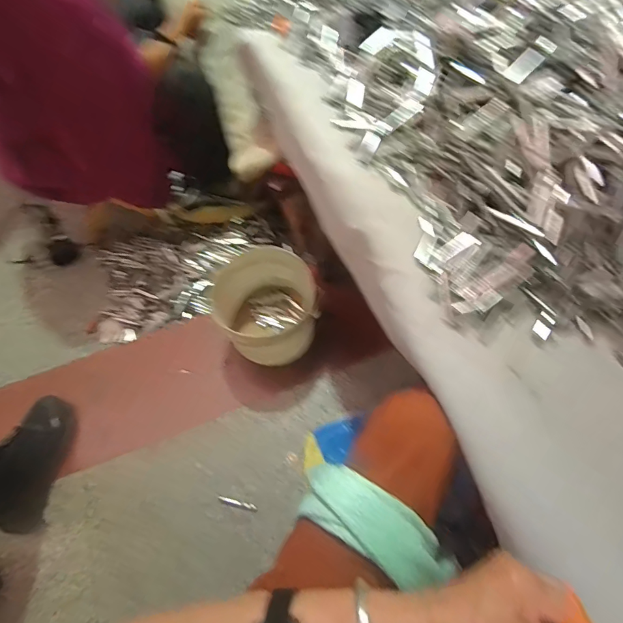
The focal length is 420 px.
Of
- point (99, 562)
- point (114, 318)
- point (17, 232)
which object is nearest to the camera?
point (99, 562)

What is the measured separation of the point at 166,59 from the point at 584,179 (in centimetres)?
92.2

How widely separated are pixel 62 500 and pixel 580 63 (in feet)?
3.76

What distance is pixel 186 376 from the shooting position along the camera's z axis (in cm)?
96.4

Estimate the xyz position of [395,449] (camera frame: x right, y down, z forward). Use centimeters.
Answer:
(8.7, 14.2, 43.1)

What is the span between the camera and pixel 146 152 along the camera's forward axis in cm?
106.8

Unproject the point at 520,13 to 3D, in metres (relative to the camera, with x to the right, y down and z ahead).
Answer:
(0.274, -0.391, 0.548)

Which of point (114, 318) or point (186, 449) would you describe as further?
point (114, 318)

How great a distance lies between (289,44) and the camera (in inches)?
29.37

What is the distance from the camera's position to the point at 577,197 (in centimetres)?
46.4

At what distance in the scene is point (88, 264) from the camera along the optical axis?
4.308 ft

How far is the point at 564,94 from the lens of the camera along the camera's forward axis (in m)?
0.49

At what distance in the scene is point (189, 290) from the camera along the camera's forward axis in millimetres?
1185

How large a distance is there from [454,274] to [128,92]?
0.86 m

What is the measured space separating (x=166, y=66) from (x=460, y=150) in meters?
0.77

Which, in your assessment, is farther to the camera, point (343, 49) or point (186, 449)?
point (186, 449)

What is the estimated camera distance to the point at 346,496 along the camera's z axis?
429mm

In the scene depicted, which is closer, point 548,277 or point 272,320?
point 548,277

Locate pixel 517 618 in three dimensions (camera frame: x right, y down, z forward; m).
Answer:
(0.131, 0.195, 0.266)

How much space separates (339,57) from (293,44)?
10.8 centimetres

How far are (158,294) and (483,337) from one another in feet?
3.29

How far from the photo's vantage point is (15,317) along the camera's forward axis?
1288 mm

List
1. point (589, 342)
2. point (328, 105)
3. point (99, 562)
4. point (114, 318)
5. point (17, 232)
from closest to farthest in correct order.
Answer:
point (589, 342)
point (328, 105)
point (99, 562)
point (114, 318)
point (17, 232)
